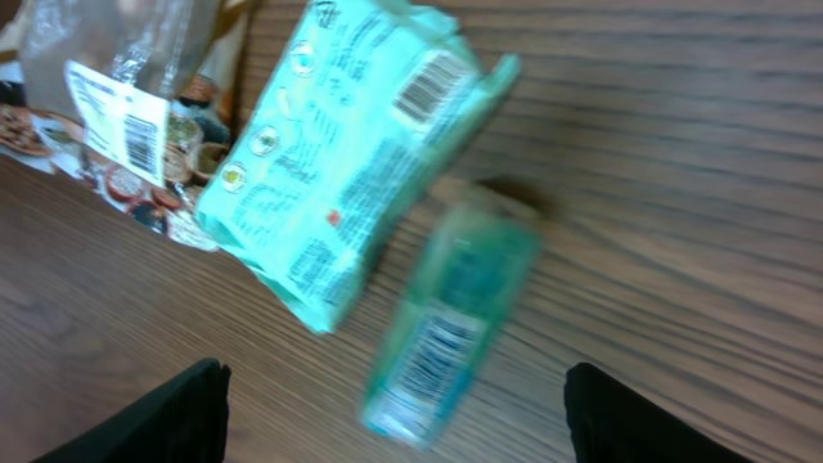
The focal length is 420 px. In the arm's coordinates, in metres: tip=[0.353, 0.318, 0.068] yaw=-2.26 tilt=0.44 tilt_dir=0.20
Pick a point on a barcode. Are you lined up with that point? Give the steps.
Barcode: pixel (441, 76)
Spot straight below the gripper: (433, 347)
Error right in the image ≈ -0.008 m
Error up in the image ≈ 0.077 m
Image right, in the arm's axes = (cos(yaw), sin(yaw)) = (cos(-2.26), sin(-2.26)) = (-0.636, -0.772)
Image up, in the arm's axes = (-sin(yaw), cos(yaw)) = (0.772, -0.636)
Move = error right × image right + error up × image up = -0.008 × (-0.636, -0.772) + 0.077 × (0.772, -0.636) = (0.065, -0.043) m
Goal = tip + move = (0.353, 0.318) + (0.065, -0.043) = (0.418, 0.275) m
Distance to move = √(0.065² + (-0.043)²) = 0.078 m
Lined up (within 0.02 m)? 0.078 ≥ 0.02, so no
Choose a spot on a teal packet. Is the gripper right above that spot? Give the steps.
Teal packet: pixel (381, 94)
Spot straight below the gripper: (433, 347)
Error right in the image ≈ -0.027 m
Error up in the image ≈ 0.071 m
Image right, in the arm's axes = (cos(yaw), sin(yaw)) = (cos(-2.26), sin(-2.26)) = (-0.636, -0.772)
Image up, in the arm's axes = (-sin(yaw), cos(yaw)) = (0.772, -0.636)
Move = error right × image right + error up × image up = -0.027 × (-0.636, -0.772) + 0.071 × (0.772, -0.636) = (0.072, -0.024) m
Goal = tip + move = (0.353, 0.318) + (0.072, -0.024) = (0.425, 0.294) m
Distance to move = √(0.072² + (-0.024)²) = 0.076 m
Lined up (within 0.02 m)? 0.076 ≥ 0.02, so no
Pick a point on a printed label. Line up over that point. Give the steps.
Printed label: pixel (124, 115)
Spot straight below the gripper: (433, 347)
Error right in the image ≈ -0.140 m
Error up in the image ≈ 0.069 m
Image right, in the arm's axes = (cos(yaw), sin(yaw)) = (cos(-2.26), sin(-2.26)) = (-0.636, -0.772)
Image up, in the arm's axes = (-sin(yaw), cos(yaw)) = (0.772, -0.636)
Move = error right × image right + error up × image up = -0.140 × (-0.636, -0.772) + 0.069 × (0.772, -0.636) = (0.142, 0.064) m
Goal = tip + move = (0.353, 0.318) + (0.142, 0.064) = (0.495, 0.382) m
Distance to move = √(0.142² + 0.064²) = 0.156 m
Lined up before moving (within 0.02 m)? 0.156 ≥ 0.02, so no
